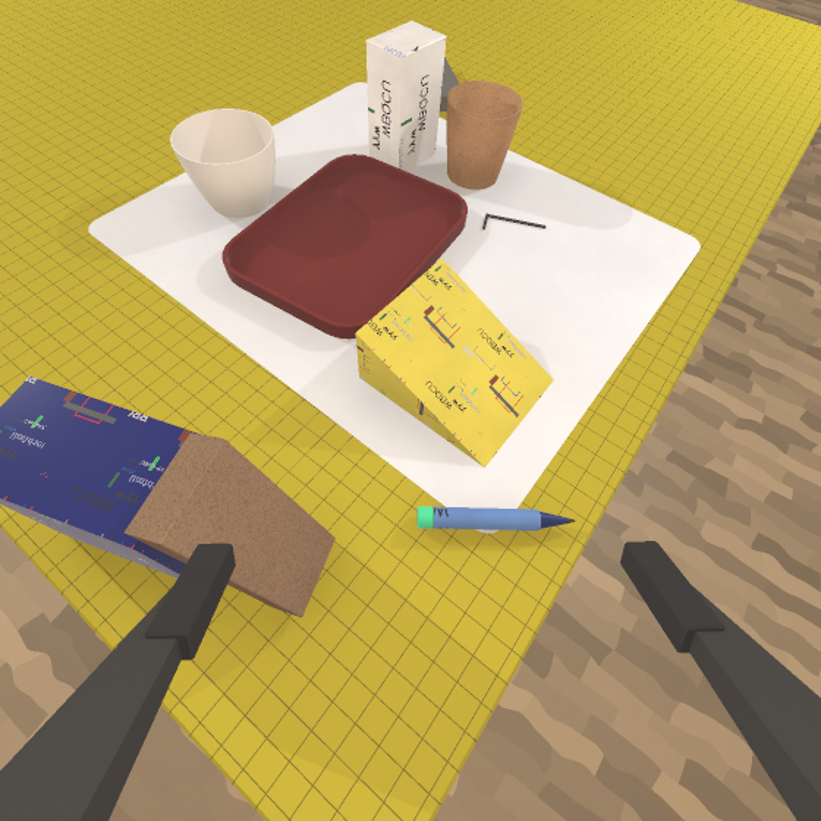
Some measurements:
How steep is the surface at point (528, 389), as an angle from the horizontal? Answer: 24 deg
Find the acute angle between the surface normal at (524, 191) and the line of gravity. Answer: 0 deg
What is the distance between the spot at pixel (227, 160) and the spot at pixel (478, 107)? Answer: 25 cm
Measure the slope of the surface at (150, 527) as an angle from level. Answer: 21 deg
